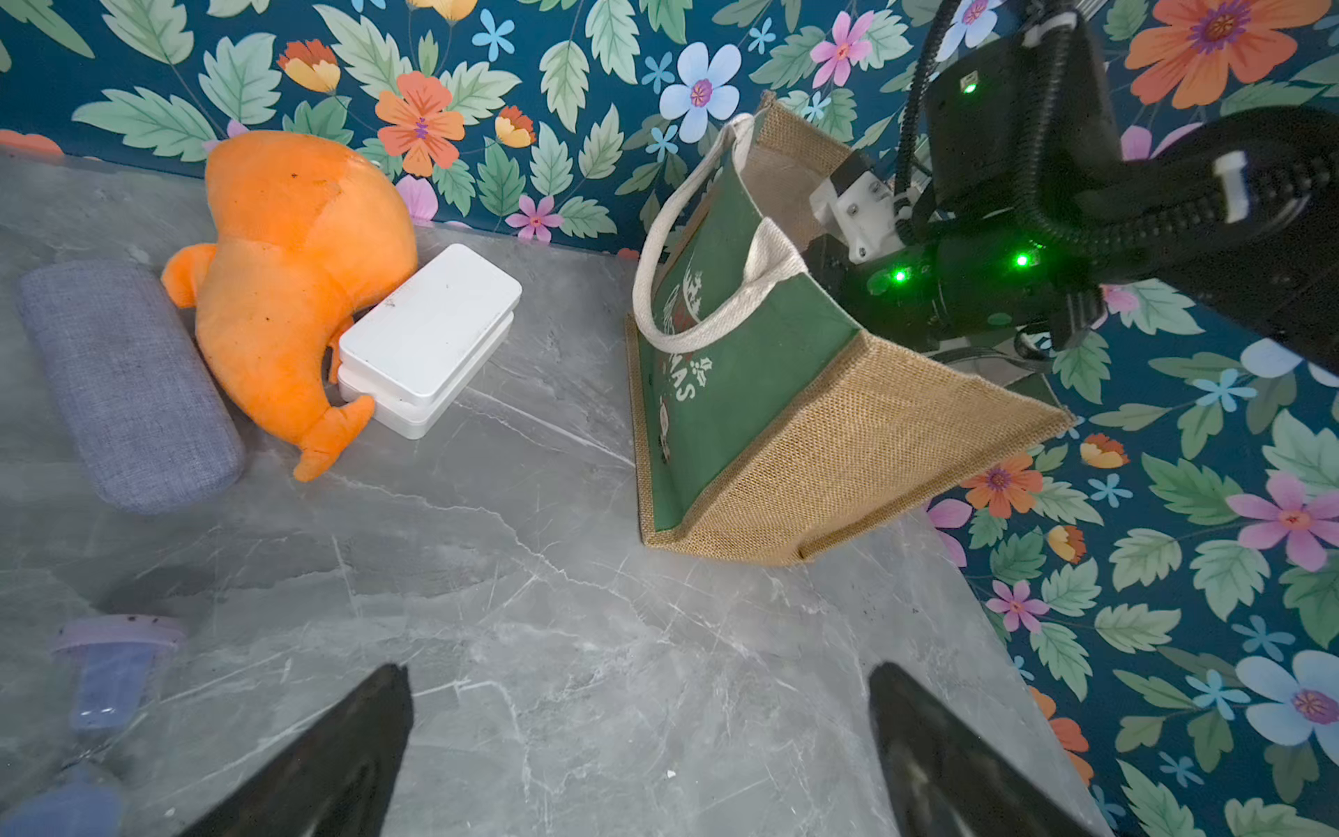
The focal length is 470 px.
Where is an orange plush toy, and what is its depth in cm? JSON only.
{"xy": [290, 275], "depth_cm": 28.9}
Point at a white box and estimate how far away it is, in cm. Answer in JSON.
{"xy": [427, 342], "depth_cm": 32.4}
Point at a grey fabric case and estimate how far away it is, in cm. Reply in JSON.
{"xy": [123, 375], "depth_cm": 24.7}
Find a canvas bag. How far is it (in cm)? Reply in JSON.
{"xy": [834, 450], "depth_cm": 29.3}
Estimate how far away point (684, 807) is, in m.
0.304
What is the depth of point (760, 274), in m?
0.262
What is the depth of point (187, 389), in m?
0.259
